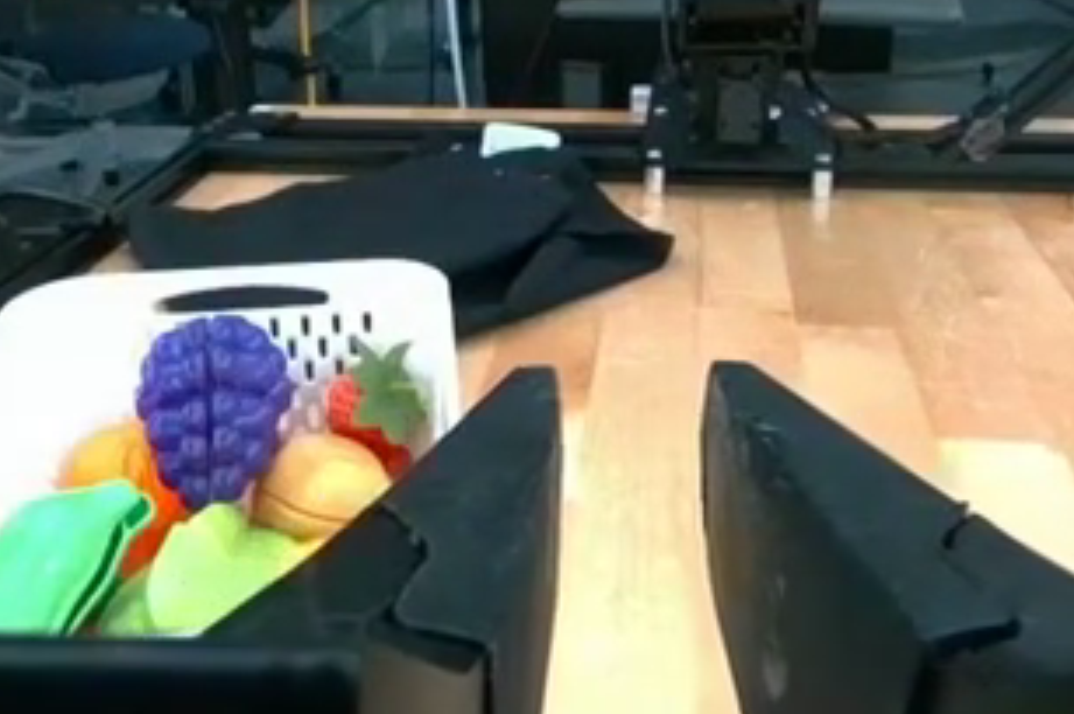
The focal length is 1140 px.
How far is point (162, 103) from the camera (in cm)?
341.2
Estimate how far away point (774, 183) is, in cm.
75.2
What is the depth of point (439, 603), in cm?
6.1
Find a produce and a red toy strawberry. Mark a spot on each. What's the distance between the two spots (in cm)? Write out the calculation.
Produce: at (215, 397), depth ≈ 36.6 cm
Red toy strawberry: at (376, 411), depth ≈ 39.0 cm
Gap across the image ≈ 5.0 cm
Depth gap = 39.0 - 36.6 = 2.4 cm
Distance = √(gap across the image² + depth gap²) = √(5.0² + 2.4²) = 5.5 cm
